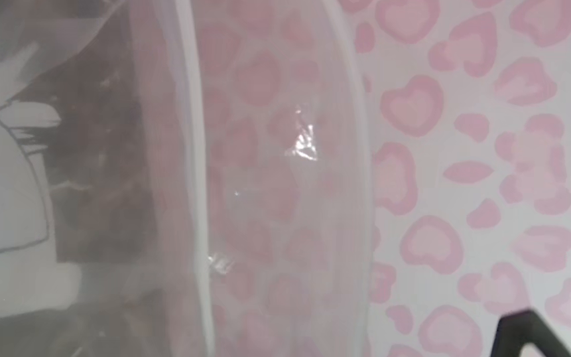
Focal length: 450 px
the spot at pixel <461, 208> depth estimate: 24 inches
camera depth of the spot at pixel <544, 123>: 23 inches
the spot at pixel <473, 352> depth value: 25 inches
range to the spot at pixel <560, 187>: 23 inches
the spot at pixel <444, 300> distance from the spot at pixel <544, 123>: 9 inches
depth reading for the spot at pixel <444, 300>: 25 inches
spatial distance the spot at pixel <488, 167> to the spot at pixel <546, 255>: 5 inches
lens-to-spot at pixel <488, 167> distance: 23 inches
